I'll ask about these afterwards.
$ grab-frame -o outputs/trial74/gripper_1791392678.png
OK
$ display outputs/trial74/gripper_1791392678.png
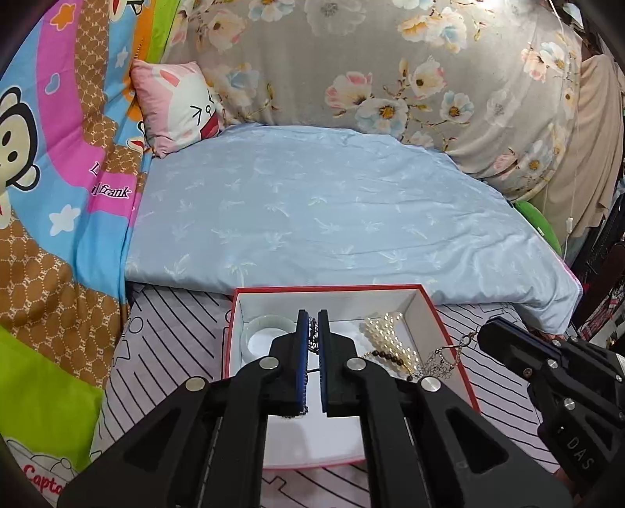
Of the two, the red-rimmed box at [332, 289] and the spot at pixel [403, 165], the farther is the spot at pixel [403, 165].
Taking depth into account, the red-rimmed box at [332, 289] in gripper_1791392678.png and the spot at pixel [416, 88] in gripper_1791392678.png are 93.0 centimeters apart.
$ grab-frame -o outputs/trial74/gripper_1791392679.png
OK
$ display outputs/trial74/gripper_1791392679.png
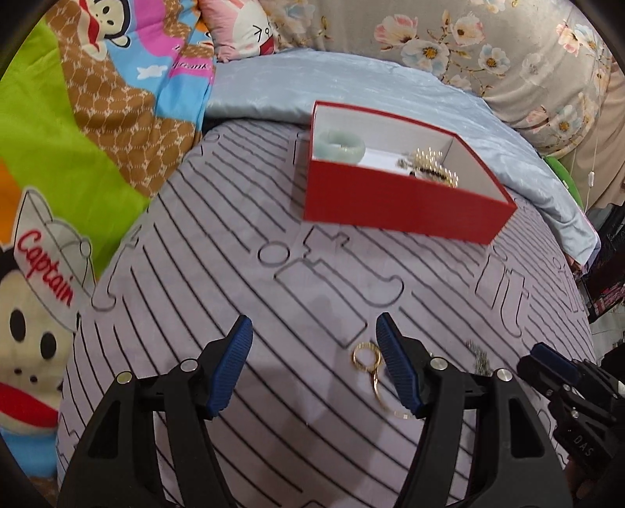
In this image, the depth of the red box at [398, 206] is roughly 20.3 centimeters.
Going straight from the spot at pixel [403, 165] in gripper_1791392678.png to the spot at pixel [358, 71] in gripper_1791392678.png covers 41.1 centimeters.
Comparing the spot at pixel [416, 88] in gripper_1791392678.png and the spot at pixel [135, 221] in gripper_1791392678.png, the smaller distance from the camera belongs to the spot at pixel [135, 221] in gripper_1791392678.png.
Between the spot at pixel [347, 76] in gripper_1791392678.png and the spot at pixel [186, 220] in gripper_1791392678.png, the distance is 79.6 centimeters.
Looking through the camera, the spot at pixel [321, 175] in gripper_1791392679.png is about 18.2 centimeters away.
